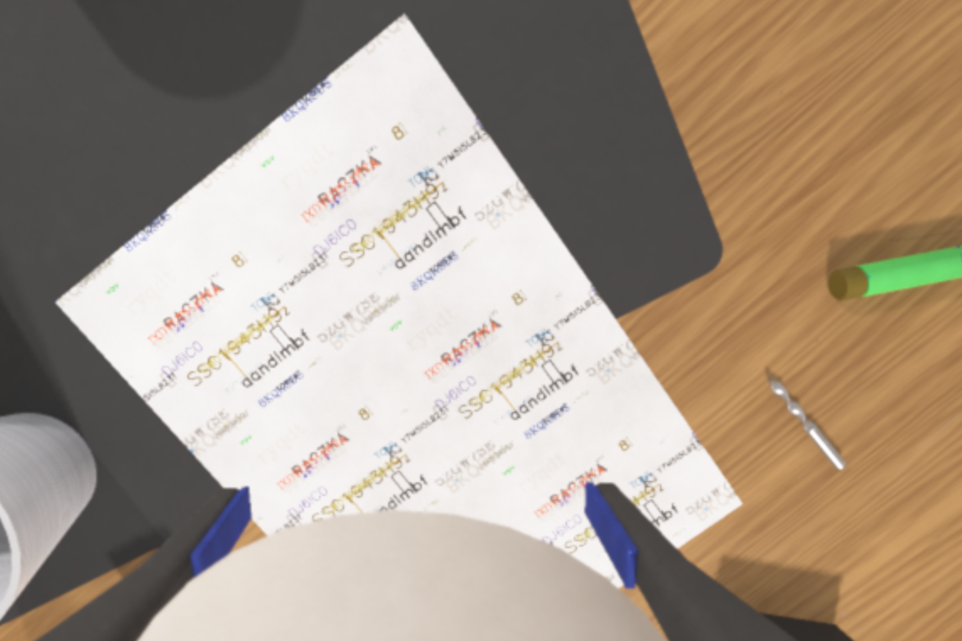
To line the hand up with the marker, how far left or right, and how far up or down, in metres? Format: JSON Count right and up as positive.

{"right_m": 0.237, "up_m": 0.052}

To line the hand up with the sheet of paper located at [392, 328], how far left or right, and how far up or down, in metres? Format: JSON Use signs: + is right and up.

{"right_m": -0.015, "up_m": 0.023}

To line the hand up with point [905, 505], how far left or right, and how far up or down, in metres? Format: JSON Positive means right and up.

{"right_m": 0.262, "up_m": -0.076}

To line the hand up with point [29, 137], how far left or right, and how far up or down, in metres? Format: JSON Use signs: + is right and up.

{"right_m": -0.178, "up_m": 0.111}

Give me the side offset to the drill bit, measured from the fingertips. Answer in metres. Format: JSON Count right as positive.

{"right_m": 0.198}

